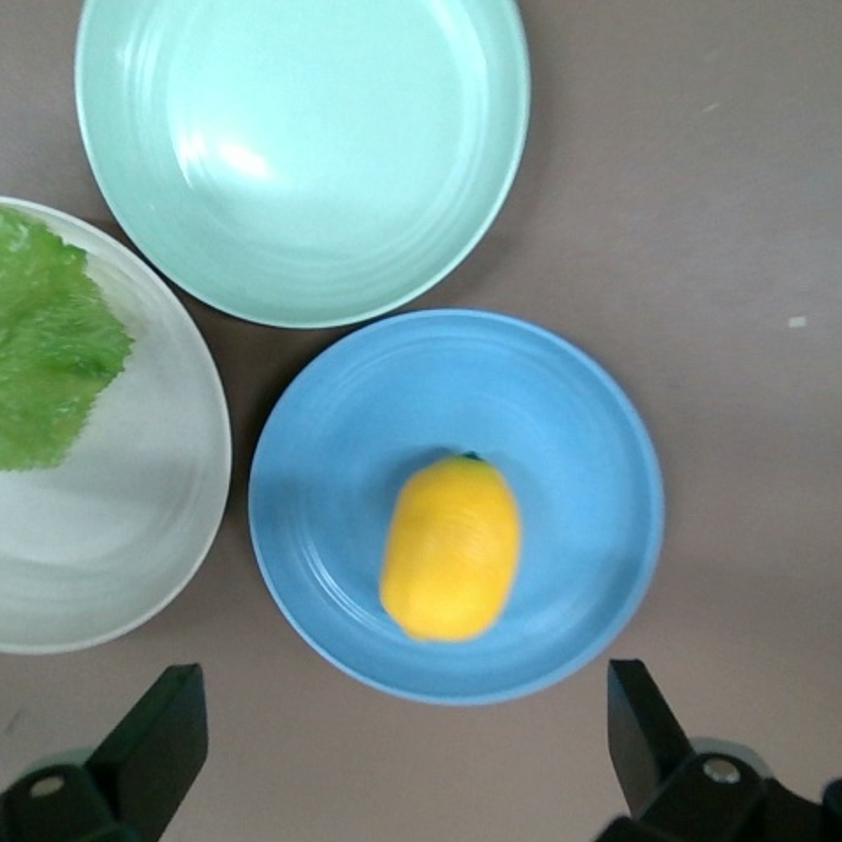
Robot self-check: advance 9 centimeters in gripper direction; still short of the lemon? (yes/no) yes
Which way must you shift to be aligned with the lemon: left or right? right
